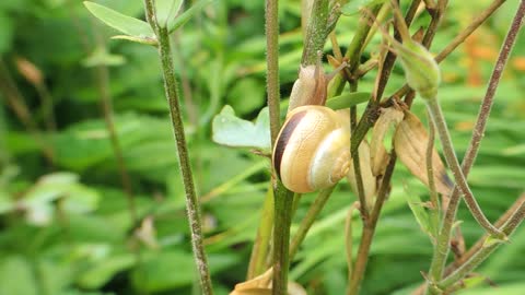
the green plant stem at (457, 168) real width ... 0.2 centimeters
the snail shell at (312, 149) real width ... 2.1 centimeters
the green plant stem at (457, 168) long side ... 3.6 centimeters
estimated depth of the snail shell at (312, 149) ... 27.7 centimeters
